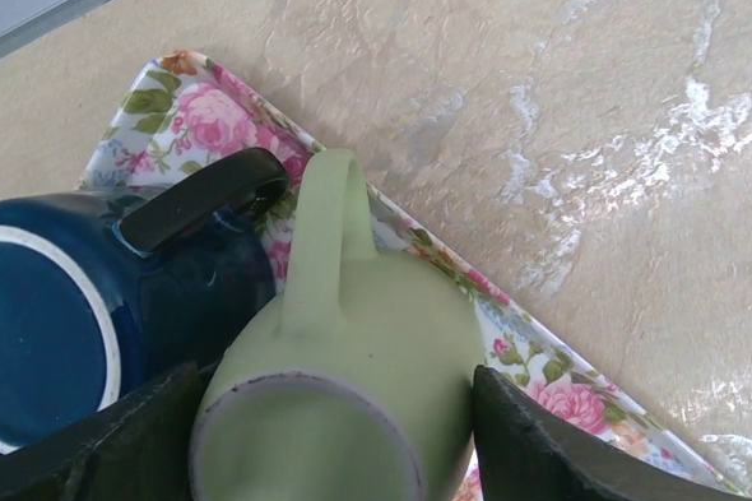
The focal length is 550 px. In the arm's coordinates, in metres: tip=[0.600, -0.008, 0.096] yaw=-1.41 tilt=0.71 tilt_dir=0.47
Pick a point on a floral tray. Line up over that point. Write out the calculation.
Floral tray: at (193, 115)
Going straight down, the gripper lands at: (336, 376)
Offset right in the picture ~ -0.081 m
Offset up in the picture ~ 0.078 m
Picture right, in the arm's axes = (cos(yaw), sin(yaw)) = (cos(-1.41), sin(-1.41)) = (0.160, -0.987)
Picture up, in the arm's axes = (-sin(yaw), cos(yaw)) = (0.987, 0.160)
Move = offset right * picture right + offset up * picture up = -0.081 * (0.160, -0.987) + 0.078 * (0.987, 0.160) = (0.064, 0.092) m
Goal = tip + move = (0.600, -0.008) + (0.064, 0.092) = (0.664, 0.084) m
Length of the move = sqrt(0.064**2 + 0.092**2) = 0.112 m
Lined up before moving (within 0.02 m)? 0.112 >= 0.02, so no
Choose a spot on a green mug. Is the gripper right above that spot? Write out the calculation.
Green mug: at (332, 441)
Going straight down, the gripper lands at: (336, 376)
Offset right in the picture ~ 0.009 m
Offset up in the picture ~ -0.003 m
Picture right, in the arm's axes = (cos(yaw), sin(yaw)) = (cos(-1.41), sin(-1.41)) = (0.160, -0.987)
Picture up, in the arm's axes = (-sin(yaw), cos(yaw)) = (0.987, 0.160)
Move = offset right * picture right + offset up * picture up = 0.009 * (0.160, -0.987) + (-0.003) * (0.987, 0.160) = (-0.002, -0.009) m
Goal = tip + move = (0.600, -0.008) + (-0.002, -0.009) = (0.598, -0.017) m
Length of the move = sqrt((-0.002)**2 + (-0.009)**2) = 0.009 m
Lined up (within 0.02 m)? 0.009 < 0.02, so yes
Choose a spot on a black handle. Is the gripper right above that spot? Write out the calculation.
Black handle: at (242, 182)
Going straight down, the gripper lands at: (336, 376)
Offset right in the picture ~ -0.036 m
Offset up in the picture ~ 0.050 m
Picture right, in the arm's axes = (cos(yaw), sin(yaw)) = (cos(-1.41), sin(-1.41)) = (0.160, -0.987)
Picture up, in the arm's axes = (-sin(yaw), cos(yaw)) = (0.987, 0.160)
Move = offset right * picture right + offset up * picture up = -0.036 * (0.160, -0.987) + 0.050 * (0.987, 0.160) = (0.044, 0.044) m
Goal = tip + move = (0.600, -0.008) + (0.044, 0.044) = (0.644, 0.036) m
Length of the move = sqrt(0.044**2 + 0.044**2) = 0.062 m
Lined up (within 0.02 m)? 0.062 >= 0.02, so no
